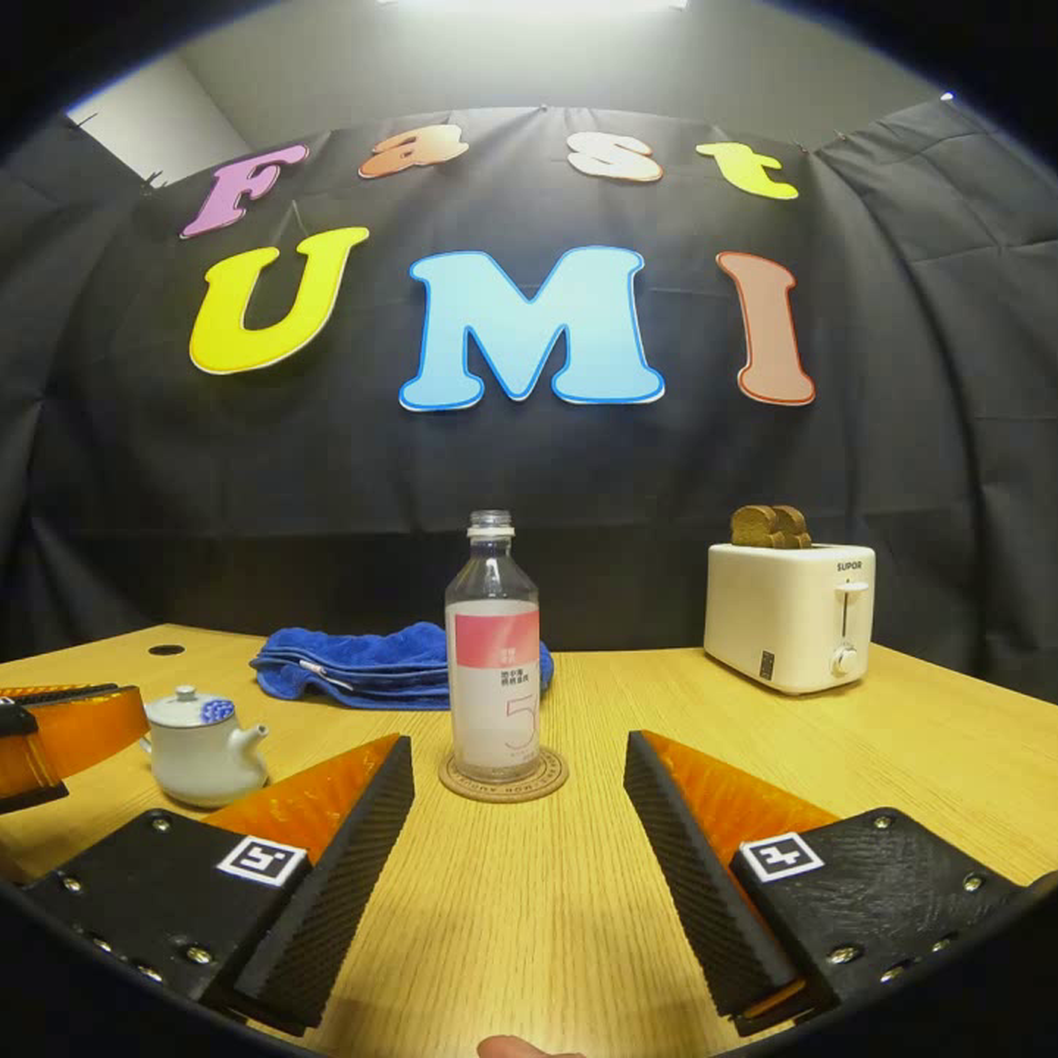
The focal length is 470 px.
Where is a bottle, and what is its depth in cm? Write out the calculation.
Position in the image: (492, 607)
Opposite edges: (447, 646), (540, 646)
Apparent size = 540 - 447 = 93 px
True size ≈ 5.4 cm
Distance from the camera = focal length · true size / apparent size = 470 · 5.4 / 93 = 27.3 cm
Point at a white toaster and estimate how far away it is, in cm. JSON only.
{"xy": [786, 597], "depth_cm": 38.7}
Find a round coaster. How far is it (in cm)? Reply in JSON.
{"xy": [545, 781], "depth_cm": 27.0}
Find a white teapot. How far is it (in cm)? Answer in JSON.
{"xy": [204, 758], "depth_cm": 19.0}
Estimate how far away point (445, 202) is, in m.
0.608
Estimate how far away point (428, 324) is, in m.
0.603
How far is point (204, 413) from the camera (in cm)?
61.8
